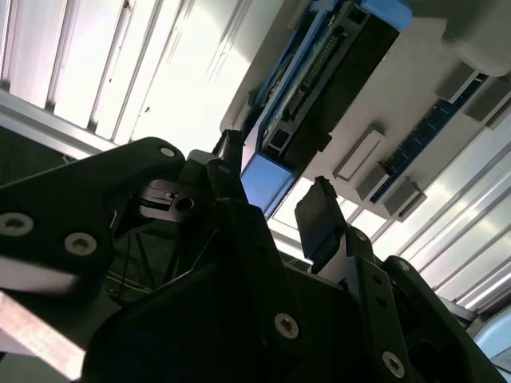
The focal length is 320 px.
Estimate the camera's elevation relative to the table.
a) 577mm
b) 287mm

b) 287mm

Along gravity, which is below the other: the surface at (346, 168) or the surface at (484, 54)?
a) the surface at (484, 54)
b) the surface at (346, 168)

b) the surface at (346, 168)

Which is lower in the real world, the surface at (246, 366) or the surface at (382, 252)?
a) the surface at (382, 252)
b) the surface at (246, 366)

a) the surface at (382, 252)

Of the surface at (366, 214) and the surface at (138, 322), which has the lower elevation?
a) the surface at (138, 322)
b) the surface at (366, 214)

b) the surface at (366, 214)

